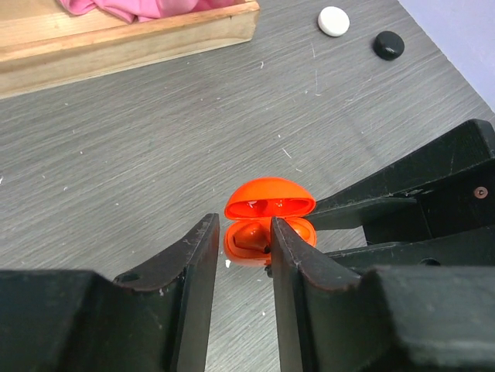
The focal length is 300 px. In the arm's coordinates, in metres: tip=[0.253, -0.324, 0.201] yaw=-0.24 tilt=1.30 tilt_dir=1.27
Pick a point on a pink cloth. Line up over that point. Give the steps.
Pink cloth: at (147, 11)
Going straight down, the gripper lands at: (241, 224)
Error right in the picture ≈ -0.095 m
Error up in the picture ≈ 0.300 m
Picture right, in the arm's axes = (cos(yaw), sin(yaw)) = (cos(-0.24), sin(-0.24)) = (0.971, -0.238)
Picture up, in the arm's axes = (-sin(yaw), cos(yaw)) = (0.238, 0.971)
Move = error right * picture right + error up * picture up = -0.095 * (0.971, -0.238) + 0.300 * (0.238, 0.971) = (-0.021, 0.314) m
Goal = tip + move = (0.253, -0.324) + (-0.021, 0.314) = (0.232, -0.010) m
Distance to move = sqrt((-0.021)^2 + 0.314^2) = 0.315 m
Lined up already (within 0.02 m)? 0.315 >= 0.02, so no
